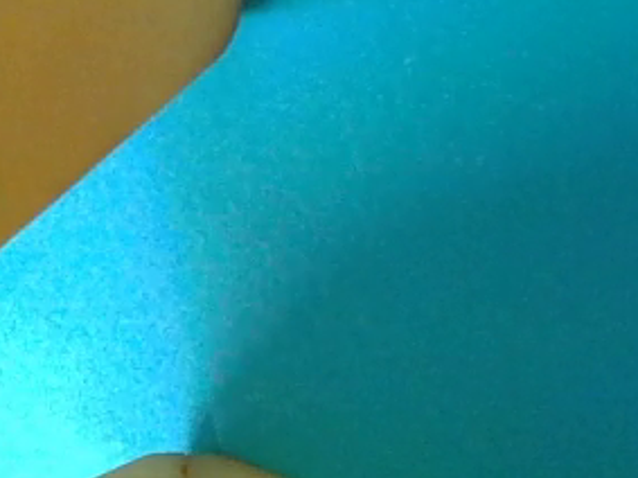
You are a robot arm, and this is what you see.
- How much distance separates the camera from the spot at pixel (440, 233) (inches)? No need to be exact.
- 3 inches
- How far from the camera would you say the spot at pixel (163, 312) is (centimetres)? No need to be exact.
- 9 centimetres
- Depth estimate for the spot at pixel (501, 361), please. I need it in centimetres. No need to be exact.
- 7 centimetres
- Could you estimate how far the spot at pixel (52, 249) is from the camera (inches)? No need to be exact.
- 4 inches
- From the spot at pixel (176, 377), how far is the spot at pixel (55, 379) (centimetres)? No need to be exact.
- 2 centimetres
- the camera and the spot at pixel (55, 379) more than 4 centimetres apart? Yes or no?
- yes
